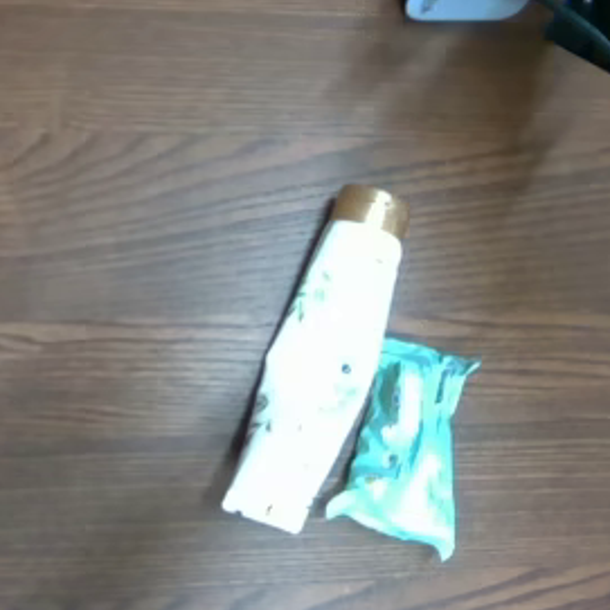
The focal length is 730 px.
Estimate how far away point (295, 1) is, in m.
0.518
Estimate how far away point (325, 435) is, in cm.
42.0
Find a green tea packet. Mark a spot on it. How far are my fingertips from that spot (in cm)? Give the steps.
Where the fingertips would meet: pixel (299, 490), depth: about 9.5 cm
Green tea packet: pixel (395, 498), depth: about 42.5 cm
Forward = object depth - fingertip depth = 42.5 - 9.5 = 33.0 cm
Right of the fingertips: about 5.2 cm
Down from the fingertips: about 12.2 cm
Straight-line distance = sqrt(forward^2 + right^2 + down^2) = sqrt(33.0^2 + 5.2^2 + 12.2^2) = 35.6 cm
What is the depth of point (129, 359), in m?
0.452
